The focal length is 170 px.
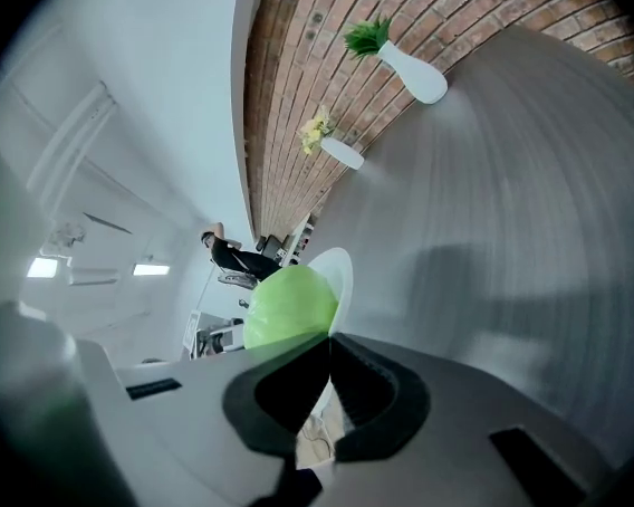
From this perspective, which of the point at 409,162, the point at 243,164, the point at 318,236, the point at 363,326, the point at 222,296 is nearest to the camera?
the point at 363,326

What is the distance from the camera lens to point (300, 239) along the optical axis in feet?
5.985

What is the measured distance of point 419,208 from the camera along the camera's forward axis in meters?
0.259

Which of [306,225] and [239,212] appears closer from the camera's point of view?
[306,225]

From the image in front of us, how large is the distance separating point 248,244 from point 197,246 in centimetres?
141.4

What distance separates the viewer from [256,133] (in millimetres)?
931

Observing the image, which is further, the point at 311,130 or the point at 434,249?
the point at 311,130

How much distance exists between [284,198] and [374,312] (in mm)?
1632

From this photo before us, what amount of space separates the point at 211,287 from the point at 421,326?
4.885 meters

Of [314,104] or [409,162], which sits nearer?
[409,162]

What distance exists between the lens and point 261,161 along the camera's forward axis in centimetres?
121.2

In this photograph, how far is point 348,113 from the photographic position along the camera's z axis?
2.001 ft

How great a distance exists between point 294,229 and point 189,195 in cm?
197.7

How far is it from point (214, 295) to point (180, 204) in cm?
237.0

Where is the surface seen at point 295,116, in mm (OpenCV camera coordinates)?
(-124, -711, 729)

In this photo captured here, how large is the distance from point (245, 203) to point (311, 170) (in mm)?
1086

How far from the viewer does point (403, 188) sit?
32.7cm

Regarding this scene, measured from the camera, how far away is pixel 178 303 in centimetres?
372.5

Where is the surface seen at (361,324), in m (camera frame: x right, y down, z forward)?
(0.079, 0.129, 0.284)

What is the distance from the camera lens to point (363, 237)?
41.4cm

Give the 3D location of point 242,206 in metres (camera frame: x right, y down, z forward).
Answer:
(-0.902, -0.570, 1.916)

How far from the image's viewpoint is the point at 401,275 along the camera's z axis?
0.244 m

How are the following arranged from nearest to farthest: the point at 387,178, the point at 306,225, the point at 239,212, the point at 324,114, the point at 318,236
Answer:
the point at 387,178 < the point at 324,114 < the point at 318,236 < the point at 306,225 < the point at 239,212
